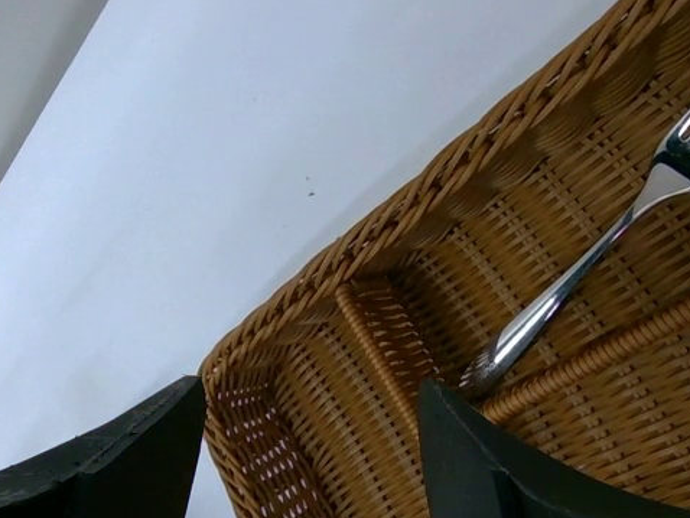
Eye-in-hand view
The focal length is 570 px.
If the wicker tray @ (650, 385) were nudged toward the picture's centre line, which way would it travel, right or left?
left
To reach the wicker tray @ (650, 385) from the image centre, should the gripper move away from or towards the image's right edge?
towards
